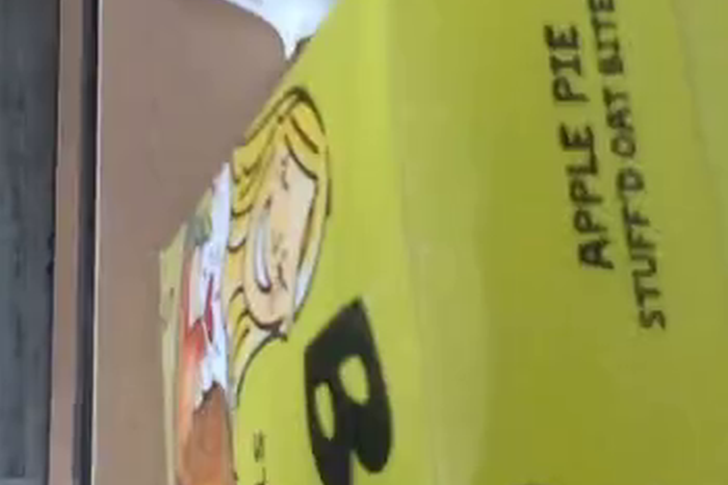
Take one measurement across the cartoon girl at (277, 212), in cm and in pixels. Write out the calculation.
Physical size ≈ 3.5 cm
Endpoints: (268, 340), (287, 93)
Size in the image = sqrt((287 - 268)^2 + (340 - 93)^2) = 248 px
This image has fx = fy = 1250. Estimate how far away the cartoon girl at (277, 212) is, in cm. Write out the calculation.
Depth = focal length * physical size / size in the image = 1250 * 3.5 / 248 = 17.6 cm
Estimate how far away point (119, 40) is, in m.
0.301
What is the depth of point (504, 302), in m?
0.131
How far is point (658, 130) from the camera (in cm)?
13.9
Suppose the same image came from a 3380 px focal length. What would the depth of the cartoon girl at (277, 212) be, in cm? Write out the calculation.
Depth = focal length * physical size / size in the image = 3380 * 3.5 / 248 = 47.7 cm
